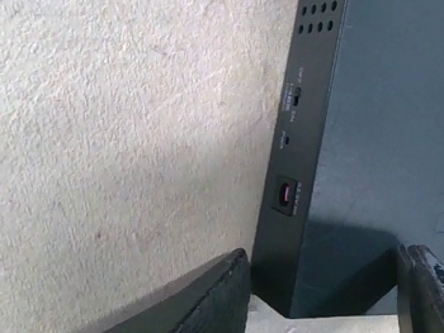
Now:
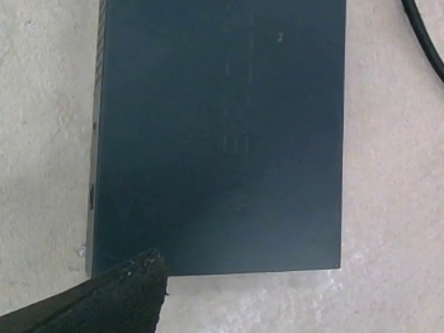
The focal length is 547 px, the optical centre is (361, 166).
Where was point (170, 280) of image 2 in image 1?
[350, 323]
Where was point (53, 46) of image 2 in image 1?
out of view
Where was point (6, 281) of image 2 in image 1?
hidden
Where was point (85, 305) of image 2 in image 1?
on the gripper
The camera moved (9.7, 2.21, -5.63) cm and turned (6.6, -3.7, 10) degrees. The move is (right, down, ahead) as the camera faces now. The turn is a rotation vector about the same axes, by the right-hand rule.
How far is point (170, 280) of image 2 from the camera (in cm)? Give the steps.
Match in image 1: (350, 323)
Lens distortion: small
Without the rotation = (350, 323) rotated by (-6.6, 3.7, -10) degrees = (420, 390)
Disparity in x = 420 - 170 = 250 px
Pixels from centre = 420 - 361 = 59 px
Depth = (focal length * move right - pixels from centre * move ahead) / disparity = (547 * 9.7 - 59 * (-5.63)) / 250 = (5305.9 - (-332.17)) / 250 = 5638.07 / 250 = 22.6 cm
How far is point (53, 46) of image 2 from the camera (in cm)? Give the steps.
Match in image 1: out of view, so can't triangulate
Estimated depth ~ 20.6 cm
